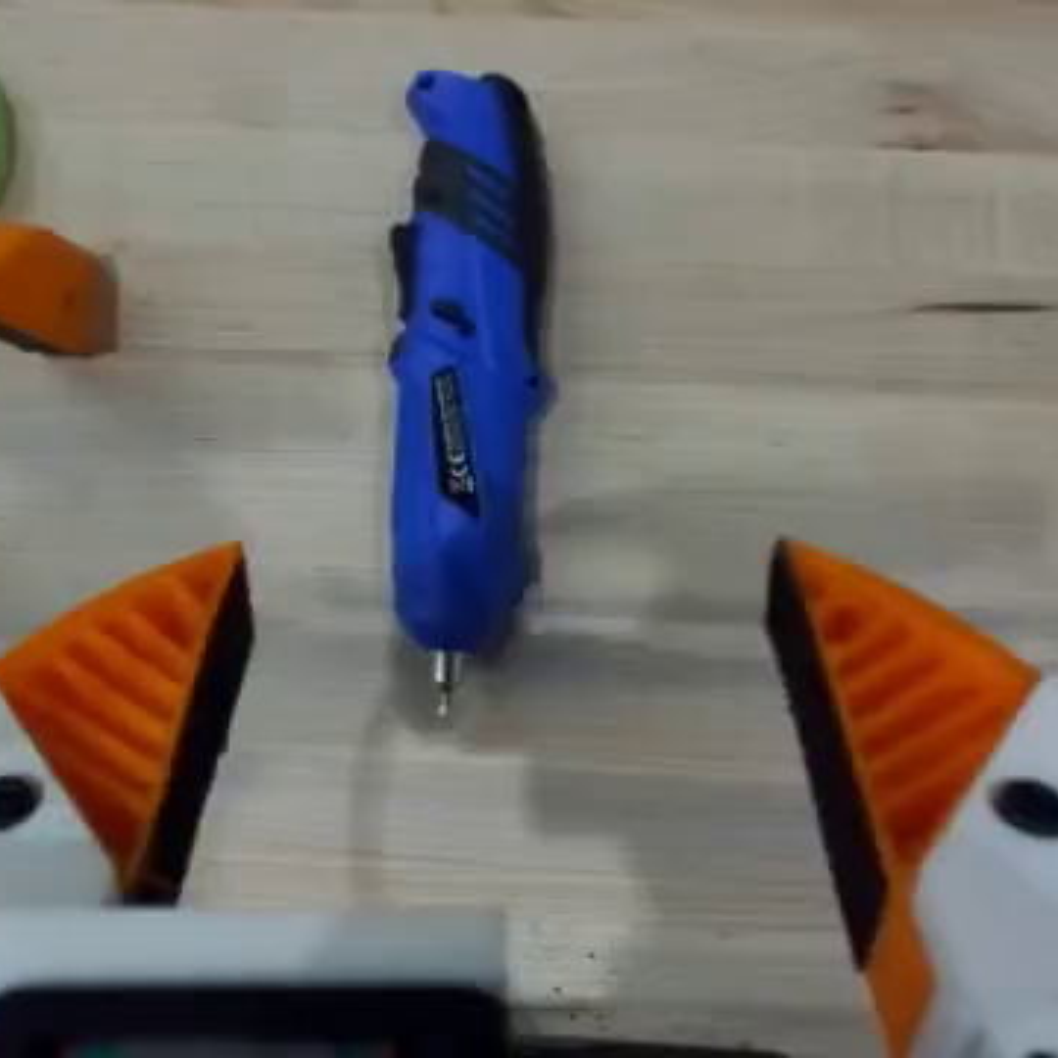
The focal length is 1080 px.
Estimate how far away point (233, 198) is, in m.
0.410
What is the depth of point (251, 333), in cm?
40.9
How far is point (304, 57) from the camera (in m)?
0.411
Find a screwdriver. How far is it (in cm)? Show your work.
Pixel: (462, 354)
Edge pixels: (470, 74), (470, 653)
Apparent size = 653 - 74 = 579 px
True size ≈ 20.0 cm
Distance = focal length * true size / apparent size = 1080 * 20.0 / 579 = 37.3 cm
